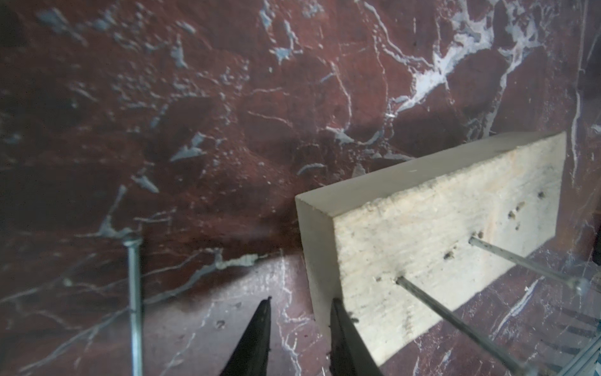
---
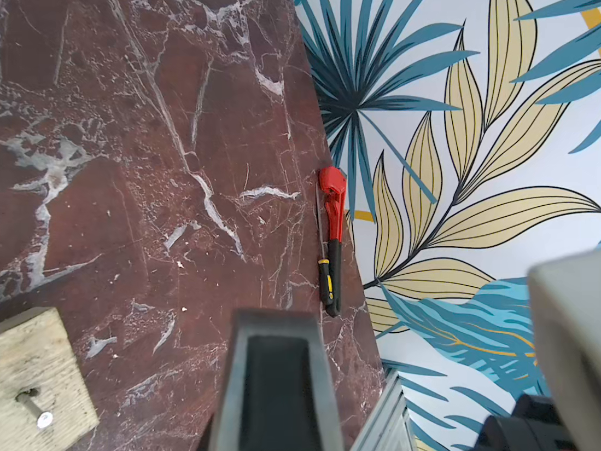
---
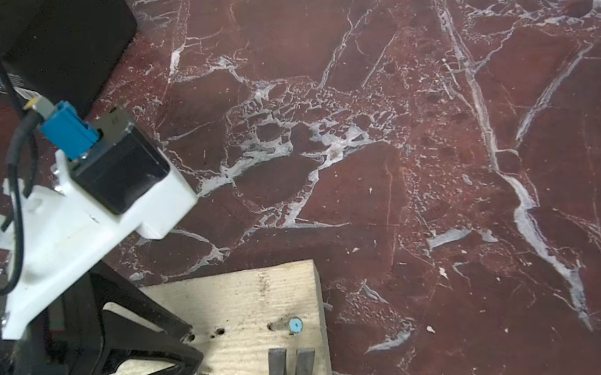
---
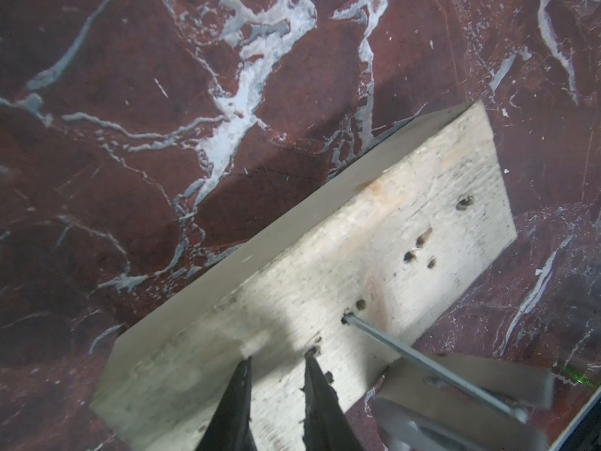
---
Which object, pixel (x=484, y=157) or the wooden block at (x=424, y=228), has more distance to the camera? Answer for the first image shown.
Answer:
pixel (x=484, y=157)
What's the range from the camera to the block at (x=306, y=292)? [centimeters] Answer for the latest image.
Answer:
10.3 centimeters
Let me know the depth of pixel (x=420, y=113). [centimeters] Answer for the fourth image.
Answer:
16.9 centimeters
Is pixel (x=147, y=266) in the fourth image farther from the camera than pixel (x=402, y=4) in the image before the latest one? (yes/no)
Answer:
no
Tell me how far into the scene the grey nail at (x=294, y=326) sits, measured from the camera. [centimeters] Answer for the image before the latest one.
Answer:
22.8 centimeters
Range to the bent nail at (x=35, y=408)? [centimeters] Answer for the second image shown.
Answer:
20.3 centimeters
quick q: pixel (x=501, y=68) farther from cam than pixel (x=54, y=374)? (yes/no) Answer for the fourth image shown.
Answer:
yes
